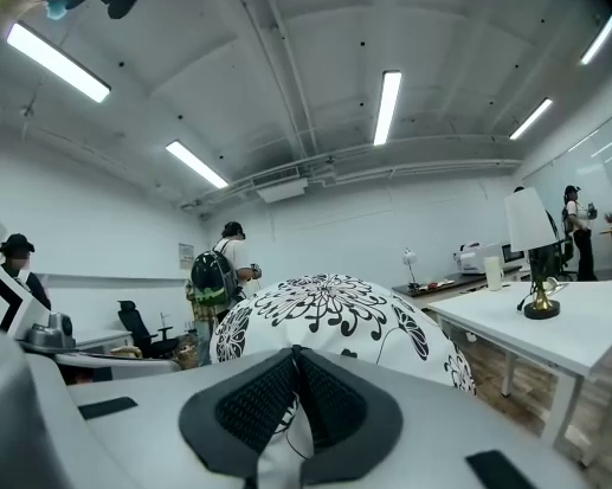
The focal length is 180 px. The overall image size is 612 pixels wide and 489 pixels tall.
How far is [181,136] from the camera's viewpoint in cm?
207.7

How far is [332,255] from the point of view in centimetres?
348.1

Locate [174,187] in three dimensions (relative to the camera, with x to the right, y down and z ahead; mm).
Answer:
(-2397, -1077, 2738)

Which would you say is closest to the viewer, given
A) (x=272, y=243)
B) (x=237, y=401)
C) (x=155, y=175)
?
(x=237, y=401)

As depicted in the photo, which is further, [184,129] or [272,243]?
[272,243]

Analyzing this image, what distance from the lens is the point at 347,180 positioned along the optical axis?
3217mm

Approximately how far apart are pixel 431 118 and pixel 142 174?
5.436m

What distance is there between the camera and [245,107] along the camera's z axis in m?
2.040

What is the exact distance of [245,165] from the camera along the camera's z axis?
3128 mm

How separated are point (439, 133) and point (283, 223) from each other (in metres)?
4.202

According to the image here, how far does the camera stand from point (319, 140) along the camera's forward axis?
3130 mm

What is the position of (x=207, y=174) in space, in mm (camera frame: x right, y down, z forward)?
(-1436, -1048, 2330)

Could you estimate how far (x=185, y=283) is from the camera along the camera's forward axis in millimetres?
3078

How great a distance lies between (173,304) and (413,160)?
5.622 m

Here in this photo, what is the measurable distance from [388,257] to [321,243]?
135.8 cm

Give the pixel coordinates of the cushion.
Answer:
(328, 307)

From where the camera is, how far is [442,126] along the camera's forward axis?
3.005 meters

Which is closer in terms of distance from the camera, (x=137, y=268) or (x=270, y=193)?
(x=137, y=268)
